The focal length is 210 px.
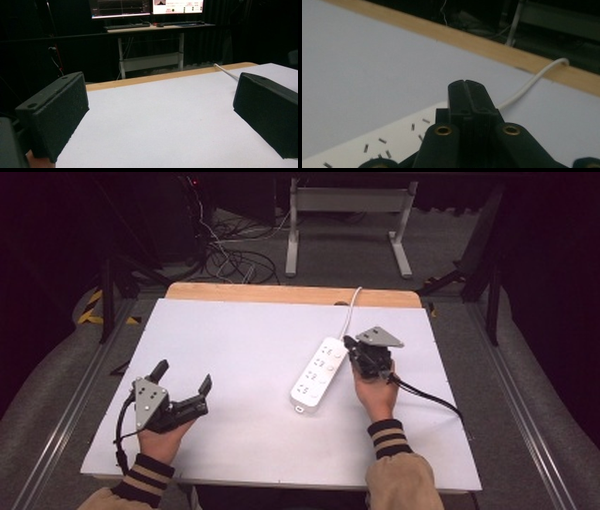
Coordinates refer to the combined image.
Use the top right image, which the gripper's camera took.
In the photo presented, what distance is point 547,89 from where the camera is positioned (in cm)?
29.9

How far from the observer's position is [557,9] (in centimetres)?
157.6

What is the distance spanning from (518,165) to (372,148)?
5.52 inches

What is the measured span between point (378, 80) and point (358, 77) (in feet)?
0.095

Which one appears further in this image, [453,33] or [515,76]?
[453,33]

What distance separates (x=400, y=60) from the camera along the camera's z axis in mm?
314

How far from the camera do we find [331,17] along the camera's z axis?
405 mm

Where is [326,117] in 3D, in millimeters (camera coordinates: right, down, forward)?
(-136, 37, 216)

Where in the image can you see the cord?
(530, 85)

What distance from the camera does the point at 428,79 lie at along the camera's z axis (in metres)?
0.285

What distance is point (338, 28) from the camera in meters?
0.372

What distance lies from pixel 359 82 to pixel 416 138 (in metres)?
0.135

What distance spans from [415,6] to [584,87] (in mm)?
1489

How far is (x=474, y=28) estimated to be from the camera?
1.996m

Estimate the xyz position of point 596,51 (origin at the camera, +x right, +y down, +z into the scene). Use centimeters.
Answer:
(132.3, -30.0, 190.6)

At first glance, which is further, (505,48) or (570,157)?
(505,48)

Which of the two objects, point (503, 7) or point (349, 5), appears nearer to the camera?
point (349, 5)

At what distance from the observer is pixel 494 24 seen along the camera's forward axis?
6.505ft
